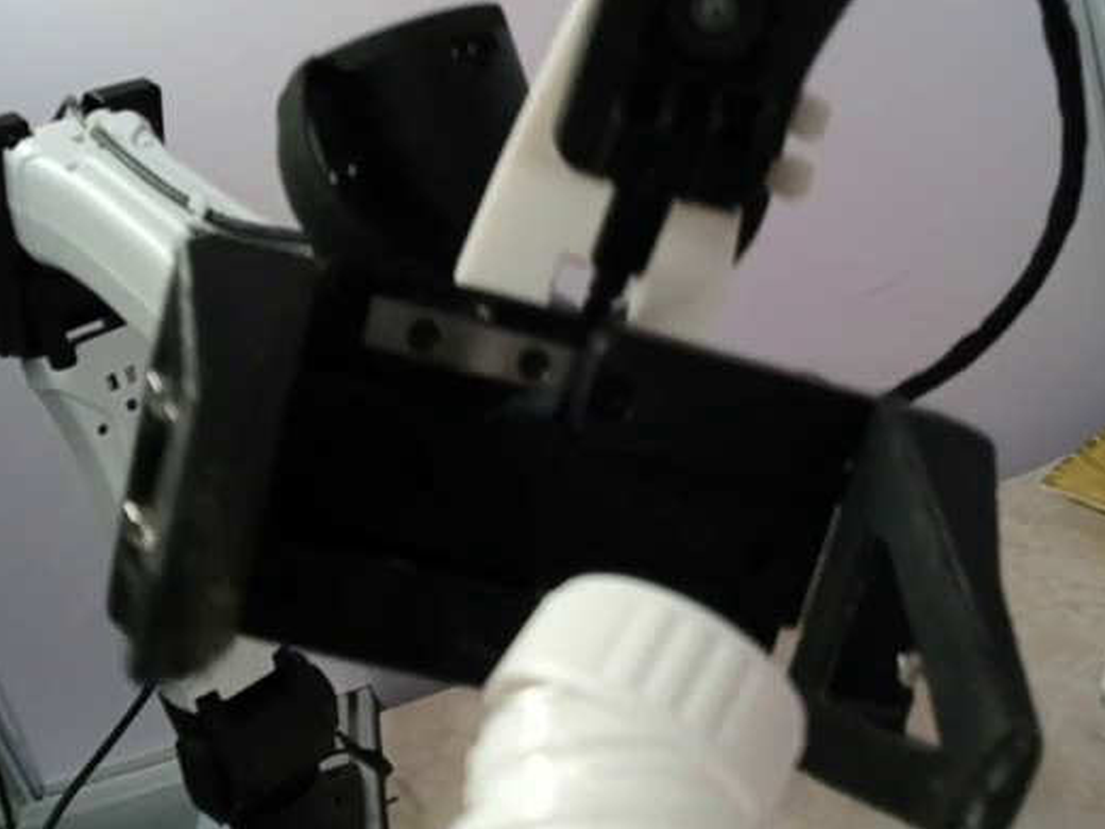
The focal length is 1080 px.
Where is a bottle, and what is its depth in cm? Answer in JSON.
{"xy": [636, 751], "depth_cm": 8.7}
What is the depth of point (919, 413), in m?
0.178
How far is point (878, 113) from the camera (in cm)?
82.0
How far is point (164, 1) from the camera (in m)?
0.679
